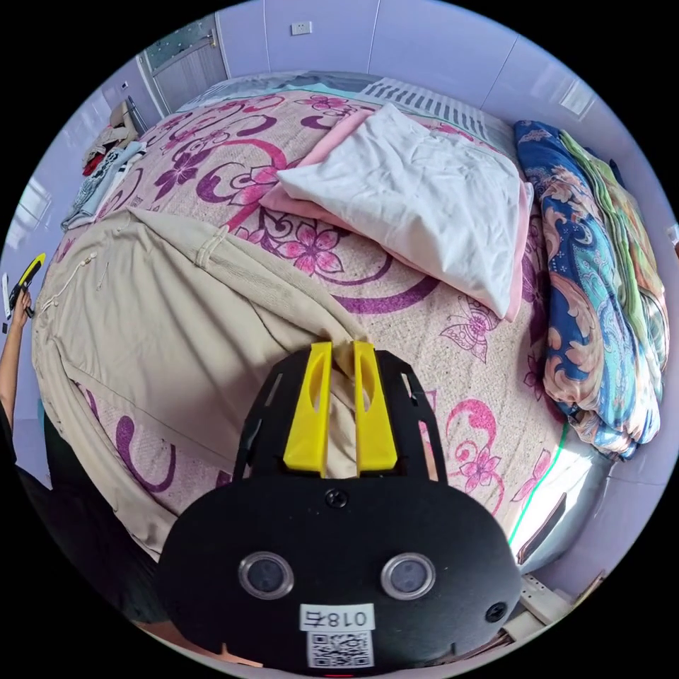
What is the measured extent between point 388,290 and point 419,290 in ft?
0.108

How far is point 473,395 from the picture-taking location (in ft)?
0.564

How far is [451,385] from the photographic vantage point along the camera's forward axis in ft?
0.565

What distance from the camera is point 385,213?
5.13 inches

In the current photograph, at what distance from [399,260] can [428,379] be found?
0.390 feet

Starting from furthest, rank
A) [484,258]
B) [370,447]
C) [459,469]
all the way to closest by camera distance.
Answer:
[459,469], [484,258], [370,447]

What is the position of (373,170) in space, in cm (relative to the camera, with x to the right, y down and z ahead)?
(3.1, -17.5, 15.2)

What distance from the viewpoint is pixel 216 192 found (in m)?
0.186

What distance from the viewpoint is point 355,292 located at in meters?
0.180

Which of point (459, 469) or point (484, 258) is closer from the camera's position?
point (484, 258)

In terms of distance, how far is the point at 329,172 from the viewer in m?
0.147

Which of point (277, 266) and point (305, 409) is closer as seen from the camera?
point (305, 409)

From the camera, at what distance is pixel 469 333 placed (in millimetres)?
183

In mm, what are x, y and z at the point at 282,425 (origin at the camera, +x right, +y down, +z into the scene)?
(-23, 30, 71)

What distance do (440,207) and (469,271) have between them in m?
0.065

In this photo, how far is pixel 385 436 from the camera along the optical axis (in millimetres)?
67

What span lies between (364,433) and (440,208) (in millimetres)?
187

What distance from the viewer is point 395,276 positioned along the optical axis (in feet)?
0.604

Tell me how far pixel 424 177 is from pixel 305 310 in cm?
18.4

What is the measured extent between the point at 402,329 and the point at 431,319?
34 mm

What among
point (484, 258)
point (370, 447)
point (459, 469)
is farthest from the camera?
point (459, 469)

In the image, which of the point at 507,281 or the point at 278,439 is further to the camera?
the point at 507,281

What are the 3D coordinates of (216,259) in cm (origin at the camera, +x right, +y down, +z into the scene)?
(-10.8, -7.4, 14.2)
